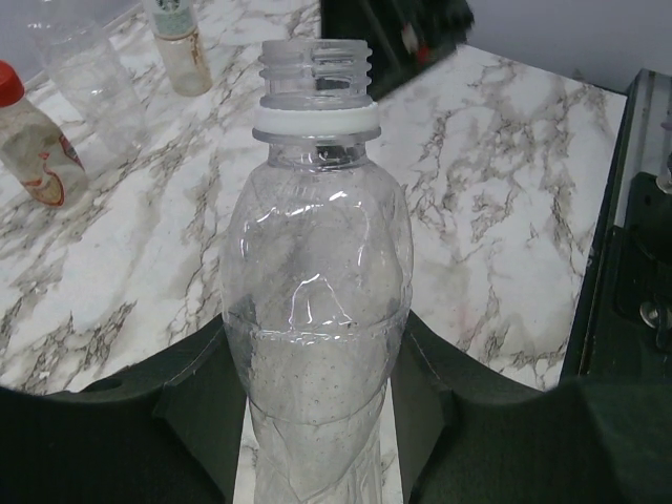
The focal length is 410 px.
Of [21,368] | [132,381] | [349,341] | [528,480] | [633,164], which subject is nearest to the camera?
[528,480]

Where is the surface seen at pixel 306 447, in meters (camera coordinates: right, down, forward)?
(-0.009, 0.050, 0.107)

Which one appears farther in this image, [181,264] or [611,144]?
[611,144]

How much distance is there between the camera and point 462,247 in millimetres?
432

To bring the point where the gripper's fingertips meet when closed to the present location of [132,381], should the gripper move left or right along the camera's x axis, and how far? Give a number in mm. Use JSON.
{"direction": "left", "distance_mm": 32}

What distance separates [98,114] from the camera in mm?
433

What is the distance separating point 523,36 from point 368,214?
2.186 feet

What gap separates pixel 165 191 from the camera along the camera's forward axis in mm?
454

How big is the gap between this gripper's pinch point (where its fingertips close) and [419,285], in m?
0.272

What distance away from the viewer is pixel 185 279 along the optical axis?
0.401 meters

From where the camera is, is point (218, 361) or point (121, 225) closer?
point (218, 361)

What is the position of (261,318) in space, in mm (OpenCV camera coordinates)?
(-18, 14, 97)

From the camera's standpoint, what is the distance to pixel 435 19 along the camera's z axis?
204mm

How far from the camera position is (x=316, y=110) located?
0.294ft

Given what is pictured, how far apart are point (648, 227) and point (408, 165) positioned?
0.257m

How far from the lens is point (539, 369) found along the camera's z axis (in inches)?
14.53

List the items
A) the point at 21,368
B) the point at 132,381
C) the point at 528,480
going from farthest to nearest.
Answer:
1. the point at 21,368
2. the point at 132,381
3. the point at 528,480

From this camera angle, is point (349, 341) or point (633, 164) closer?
point (349, 341)

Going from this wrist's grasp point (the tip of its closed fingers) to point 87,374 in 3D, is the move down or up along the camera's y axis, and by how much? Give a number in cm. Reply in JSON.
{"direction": "down", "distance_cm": 8.2}

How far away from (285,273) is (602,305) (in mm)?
410

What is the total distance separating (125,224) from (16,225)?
0.113 metres

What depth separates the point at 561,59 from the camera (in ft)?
2.024

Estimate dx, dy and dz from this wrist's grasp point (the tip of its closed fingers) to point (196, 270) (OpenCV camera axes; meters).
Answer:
(-0.134, -0.006, 0.257)

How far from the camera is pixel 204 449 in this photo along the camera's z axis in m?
0.084

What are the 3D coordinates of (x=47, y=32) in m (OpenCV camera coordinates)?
(-0.250, -0.193, 0.349)

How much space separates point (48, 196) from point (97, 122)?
97mm

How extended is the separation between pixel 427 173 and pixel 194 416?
44.1 cm
